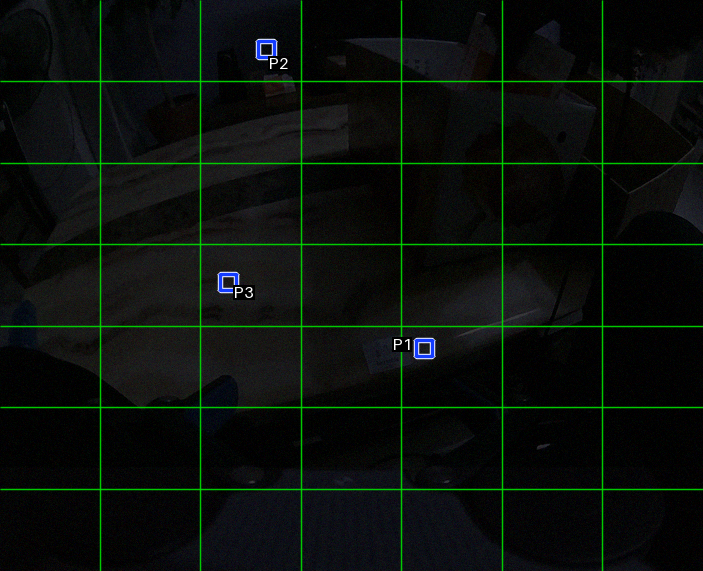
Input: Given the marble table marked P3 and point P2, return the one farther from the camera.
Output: point P2
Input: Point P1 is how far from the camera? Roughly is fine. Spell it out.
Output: thirty-two centimetres
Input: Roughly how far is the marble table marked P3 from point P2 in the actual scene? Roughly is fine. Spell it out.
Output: one hundred forty-five centimetres
